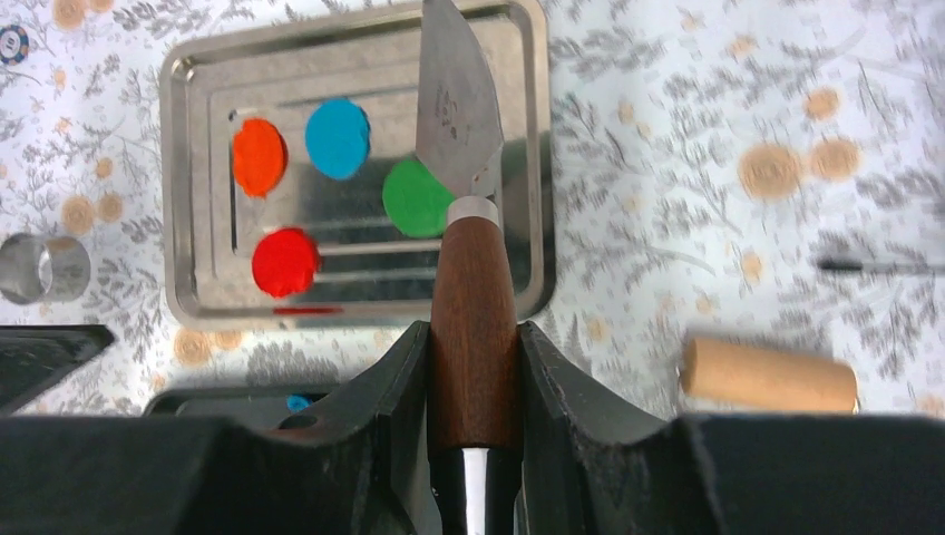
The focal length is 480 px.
object width the handle (metres) = 0.023
3D distance between the blade seen at [457, 103] and the handle seen at [474, 390] (metres) = 0.135
